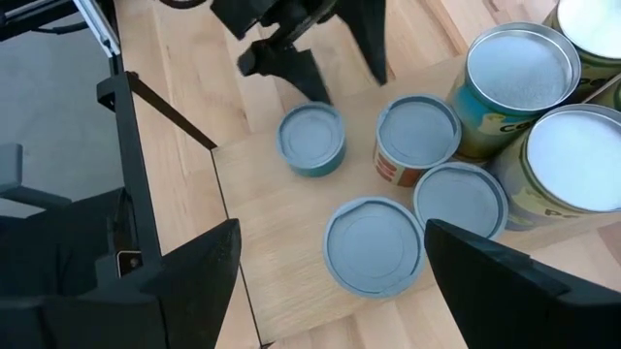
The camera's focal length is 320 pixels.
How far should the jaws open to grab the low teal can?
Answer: 6.4 centimeters
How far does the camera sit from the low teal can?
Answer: 29.5 centimeters
